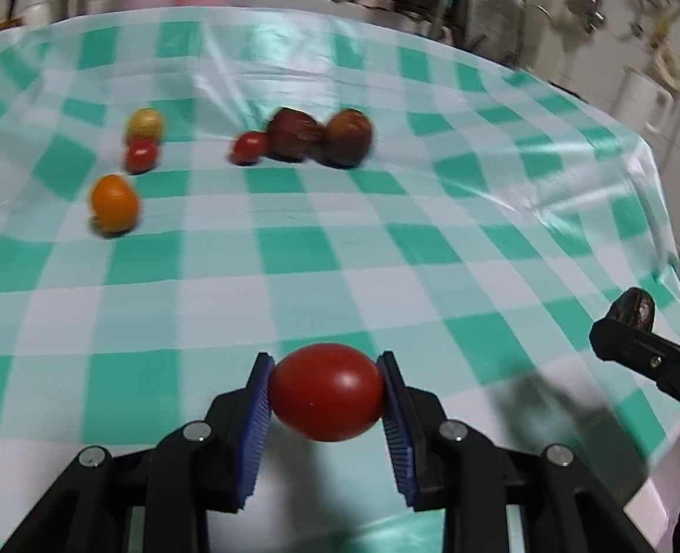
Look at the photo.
For this image, determine the depth of the spot at pixel <546, 245>. Give it in centimeters. Round it. Just the number. 36
Depth of the spot at pixel <83, 77> from the viewer? Give it in centimeters. Round it. Just the number. 31
Along the camera's optical axis, how much farther is the spot at pixel <130, 95> than the spot at pixel <271, 425>? Give it in centimeters. Round it. Just the number. 17
Tell me how far into the scene the spot at pixel <567, 365> sits, measured from the camera. Give it in centimeters. Round it. Just the number. 23
Along the viewing direction, how far away is the spot at pixel <562, 141>? Give it in centimeters. Round it. Just the number. 39
From this vantage point, how far off is the spot at pixel <143, 201>? Give it in centimeters. Round it. Just the number. 28
